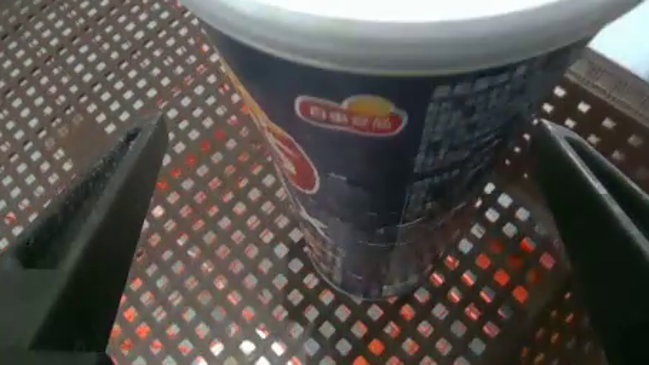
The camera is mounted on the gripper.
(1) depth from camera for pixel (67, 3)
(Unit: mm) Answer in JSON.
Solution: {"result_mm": 300}
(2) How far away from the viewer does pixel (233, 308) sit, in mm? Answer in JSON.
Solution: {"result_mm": 238}
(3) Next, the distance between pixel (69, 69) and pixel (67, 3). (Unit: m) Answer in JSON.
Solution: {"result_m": 0.051}
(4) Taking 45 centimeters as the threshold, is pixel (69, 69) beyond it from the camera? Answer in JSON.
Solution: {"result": false}
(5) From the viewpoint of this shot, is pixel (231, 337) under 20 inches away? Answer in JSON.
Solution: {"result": true}
